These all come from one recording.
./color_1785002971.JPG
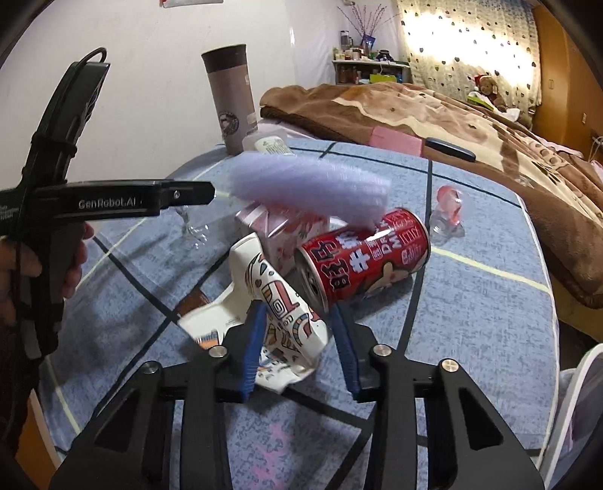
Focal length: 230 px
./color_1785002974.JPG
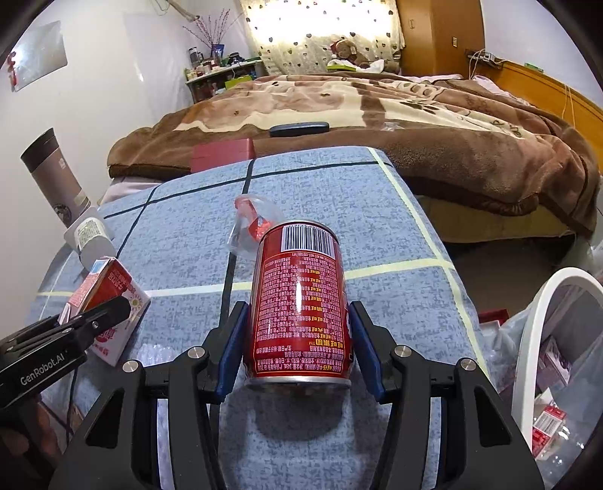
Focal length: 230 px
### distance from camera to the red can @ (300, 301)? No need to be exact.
Around 9 cm.

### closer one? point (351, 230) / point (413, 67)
Point (351, 230), it seems.

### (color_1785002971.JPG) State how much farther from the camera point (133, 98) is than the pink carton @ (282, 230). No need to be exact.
Depth difference is 51 cm.

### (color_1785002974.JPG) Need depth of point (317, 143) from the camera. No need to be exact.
Somewhere near 43 cm.

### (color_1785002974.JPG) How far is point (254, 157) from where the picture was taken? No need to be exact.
The camera is 36 cm from point (254, 157).

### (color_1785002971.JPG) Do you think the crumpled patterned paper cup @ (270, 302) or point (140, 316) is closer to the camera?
Looks like the crumpled patterned paper cup @ (270, 302).

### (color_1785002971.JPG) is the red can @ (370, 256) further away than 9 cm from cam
Yes.

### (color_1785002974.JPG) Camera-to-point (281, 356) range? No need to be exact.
8 cm, roughly.

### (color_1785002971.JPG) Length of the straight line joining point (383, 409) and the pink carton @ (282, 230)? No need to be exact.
12 cm

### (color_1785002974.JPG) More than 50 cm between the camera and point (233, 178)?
No.

